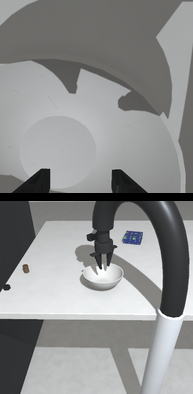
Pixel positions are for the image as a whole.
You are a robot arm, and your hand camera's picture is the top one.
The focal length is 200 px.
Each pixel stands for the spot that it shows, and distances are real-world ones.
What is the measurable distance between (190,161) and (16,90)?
0.16 m

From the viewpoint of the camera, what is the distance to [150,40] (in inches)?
6.51

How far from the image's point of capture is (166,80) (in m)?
0.17

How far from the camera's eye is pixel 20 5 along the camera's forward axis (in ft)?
0.49

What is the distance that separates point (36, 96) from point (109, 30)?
7.9cm

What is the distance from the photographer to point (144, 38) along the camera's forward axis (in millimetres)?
165

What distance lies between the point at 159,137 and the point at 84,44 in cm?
9.1

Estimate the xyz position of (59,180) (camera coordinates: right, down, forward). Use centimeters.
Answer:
(-3.2, 7.2, 17.2)

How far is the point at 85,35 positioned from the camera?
160 millimetres

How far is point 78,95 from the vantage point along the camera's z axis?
0.15m

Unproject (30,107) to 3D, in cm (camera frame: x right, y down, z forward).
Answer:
(-5.3, 0.8, 15.6)

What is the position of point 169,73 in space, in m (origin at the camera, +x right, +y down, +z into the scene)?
(0.062, -0.020, 0.172)

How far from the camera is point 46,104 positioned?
0.16m

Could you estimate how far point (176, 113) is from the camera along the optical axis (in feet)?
0.58

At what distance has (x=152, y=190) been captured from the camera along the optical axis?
0.14 meters

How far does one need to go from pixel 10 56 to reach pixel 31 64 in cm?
5.8
